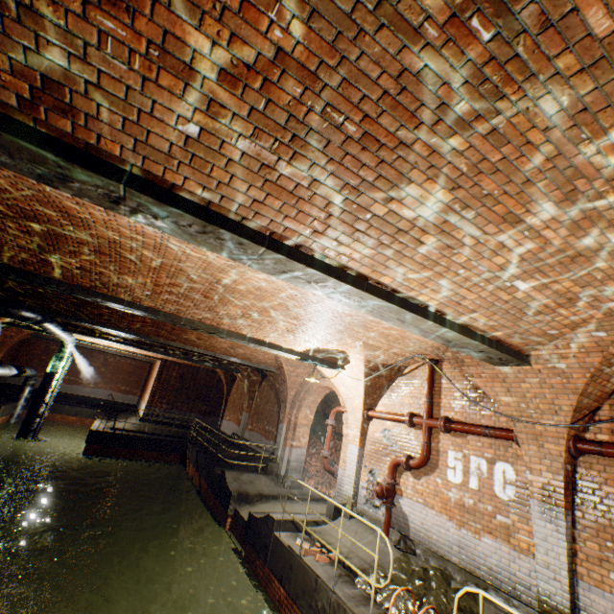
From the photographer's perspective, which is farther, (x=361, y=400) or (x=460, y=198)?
(x=361, y=400)

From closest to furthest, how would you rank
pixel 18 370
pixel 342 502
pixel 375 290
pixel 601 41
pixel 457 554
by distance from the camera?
pixel 601 41
pixel 375 290
pixel 457 554
pixel 342 502
pixel 18 370

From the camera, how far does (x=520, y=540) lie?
528 cm

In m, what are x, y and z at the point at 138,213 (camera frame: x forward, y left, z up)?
(2.80, 1.53, 0.85)

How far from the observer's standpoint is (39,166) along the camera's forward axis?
2.40m

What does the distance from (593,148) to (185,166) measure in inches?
110

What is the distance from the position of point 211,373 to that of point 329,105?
21.7 m

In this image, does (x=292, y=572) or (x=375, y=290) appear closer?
(x=375, y=290)

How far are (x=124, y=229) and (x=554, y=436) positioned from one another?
7317mm

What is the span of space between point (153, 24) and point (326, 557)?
8.66 metres

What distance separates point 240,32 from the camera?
164cm

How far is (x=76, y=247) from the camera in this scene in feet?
16.9

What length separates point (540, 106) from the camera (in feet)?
5.77

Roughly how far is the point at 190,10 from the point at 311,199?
1.34m

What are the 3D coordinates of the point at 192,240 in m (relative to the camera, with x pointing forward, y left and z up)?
(3.10, 1.16, 0.67)

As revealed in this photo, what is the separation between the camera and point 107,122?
2145 millimetres

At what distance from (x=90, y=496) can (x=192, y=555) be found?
7349mm

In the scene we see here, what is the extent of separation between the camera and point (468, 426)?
6.49 m

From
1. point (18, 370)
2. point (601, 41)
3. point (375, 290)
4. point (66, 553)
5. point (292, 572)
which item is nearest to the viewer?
point (601, 41)

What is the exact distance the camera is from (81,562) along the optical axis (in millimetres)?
13406

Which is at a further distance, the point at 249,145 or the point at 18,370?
the point at 18,370

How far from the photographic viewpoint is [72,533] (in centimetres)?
1455

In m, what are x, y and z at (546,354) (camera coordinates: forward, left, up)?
(4.73, -3.69, -0.73)
